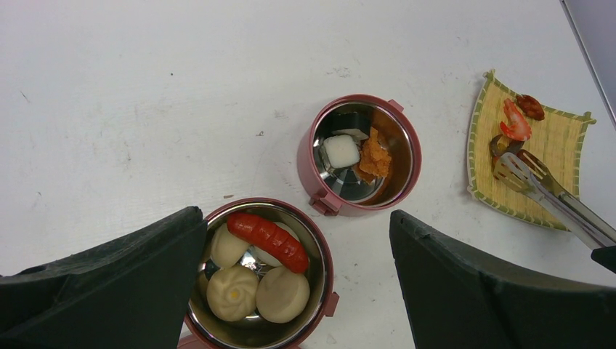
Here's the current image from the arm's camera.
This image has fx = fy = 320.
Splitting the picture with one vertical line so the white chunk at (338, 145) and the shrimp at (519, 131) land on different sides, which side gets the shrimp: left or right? right
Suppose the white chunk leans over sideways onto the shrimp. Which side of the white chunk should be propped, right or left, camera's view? right
